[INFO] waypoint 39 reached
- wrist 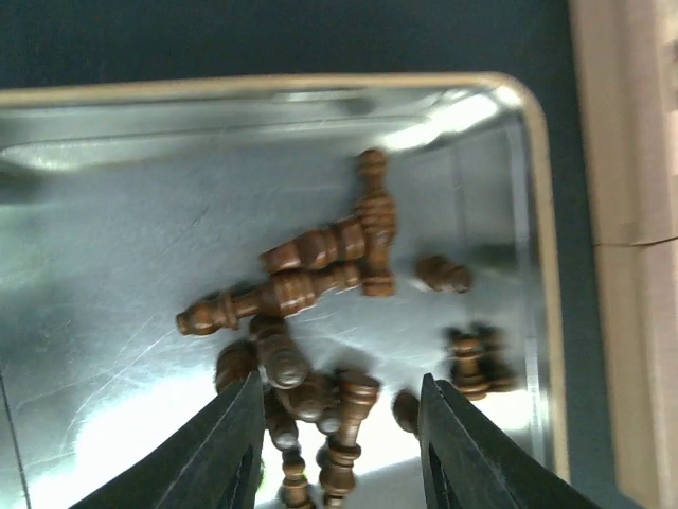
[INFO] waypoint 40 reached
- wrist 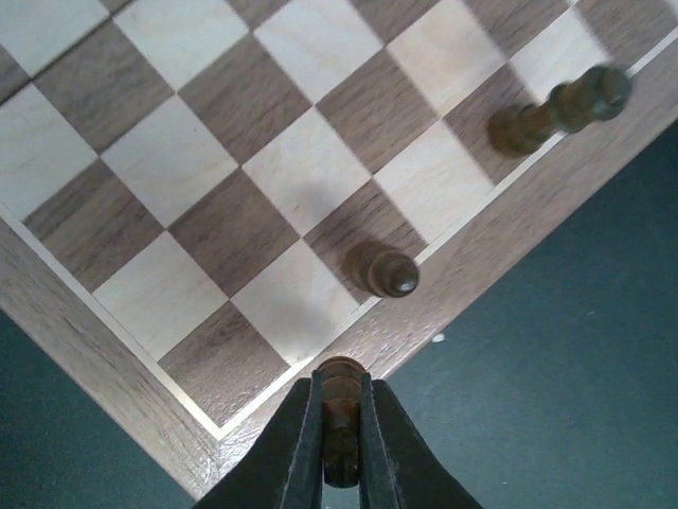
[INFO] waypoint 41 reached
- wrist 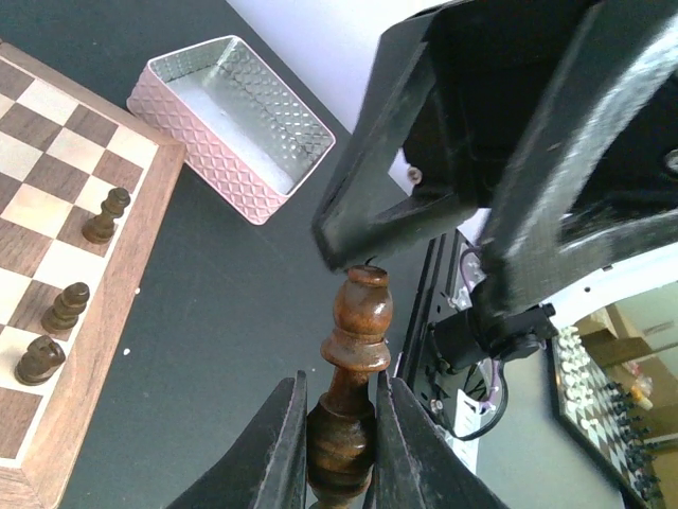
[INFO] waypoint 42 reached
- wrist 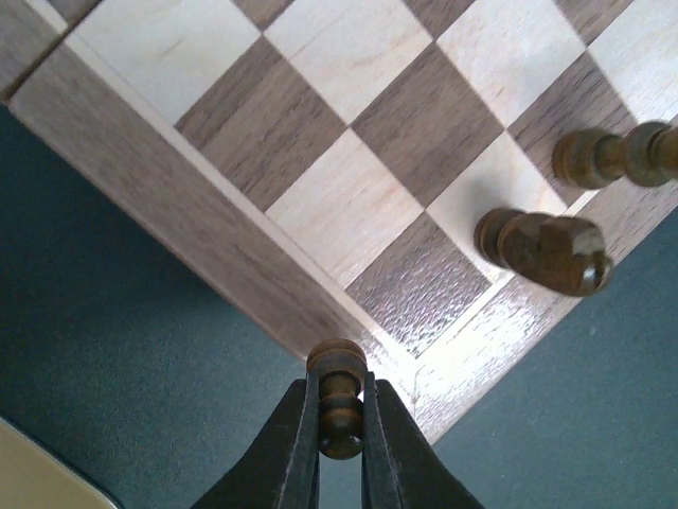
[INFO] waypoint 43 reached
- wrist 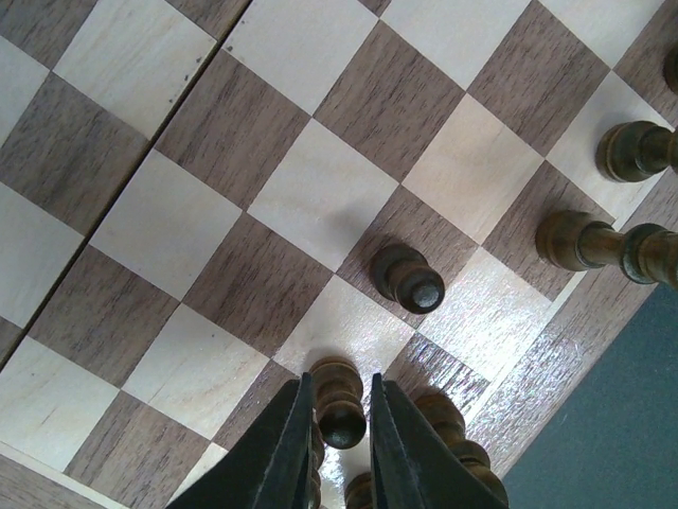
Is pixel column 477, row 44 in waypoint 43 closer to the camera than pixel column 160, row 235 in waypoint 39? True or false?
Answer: true
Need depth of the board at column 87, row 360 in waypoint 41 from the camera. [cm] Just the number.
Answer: 23.5
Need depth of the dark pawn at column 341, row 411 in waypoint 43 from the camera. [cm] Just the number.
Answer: 9.9
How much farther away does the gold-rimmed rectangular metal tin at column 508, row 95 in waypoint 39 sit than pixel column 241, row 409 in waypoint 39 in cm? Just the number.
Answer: 5.2
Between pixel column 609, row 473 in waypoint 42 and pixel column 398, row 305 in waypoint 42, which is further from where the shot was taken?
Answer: pixel column 609, row 473 in waypoint 42
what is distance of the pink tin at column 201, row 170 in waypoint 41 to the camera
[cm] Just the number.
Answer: 39.7
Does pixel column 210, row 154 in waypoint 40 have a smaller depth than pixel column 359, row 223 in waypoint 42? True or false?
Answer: false
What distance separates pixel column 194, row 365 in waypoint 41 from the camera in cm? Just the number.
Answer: 30.3
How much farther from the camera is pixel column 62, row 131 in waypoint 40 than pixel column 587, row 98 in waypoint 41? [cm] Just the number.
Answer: 5.5
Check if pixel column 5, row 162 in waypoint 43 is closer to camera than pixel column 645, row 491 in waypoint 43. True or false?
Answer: true
